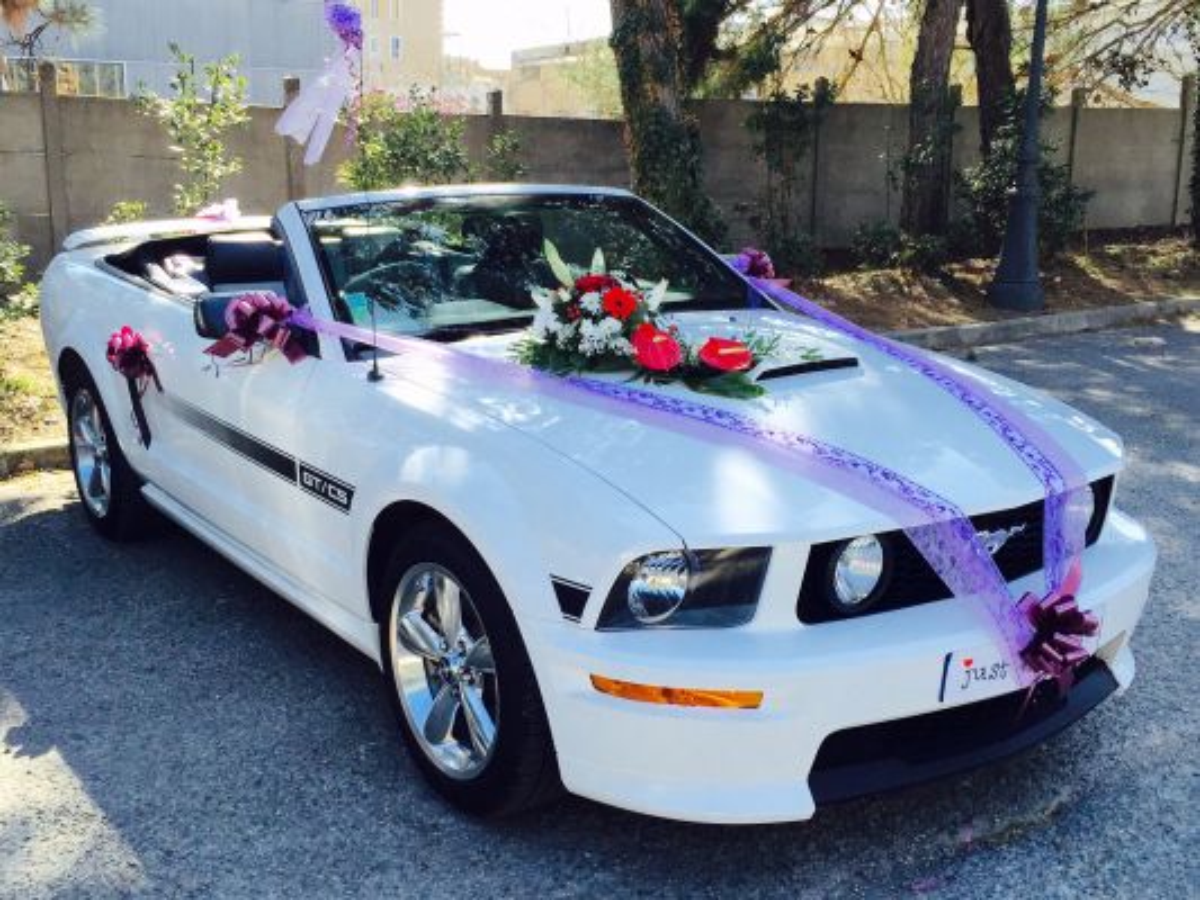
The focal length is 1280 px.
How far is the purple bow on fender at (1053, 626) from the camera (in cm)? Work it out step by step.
Edge pixels: (1066, 571), (1066, 687)
Physical span ≈ 27.5 cm
Span in the image = 687 − 571 = 116 px
Depth = focal length × physical span ÷ span in the image = 1280 × 27.5 ÷ 116 = 303.4 cm
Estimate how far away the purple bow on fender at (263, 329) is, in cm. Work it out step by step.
Edge pixels: (206, 349), (307, 349)
Physical span ≈ 31.6 cm
Span in the image = 307 − 206 = 101 px
Depth = focal length × physical span ÷ span in the image = 1280 × 31.6 ÷ 101 = 400.5 cm
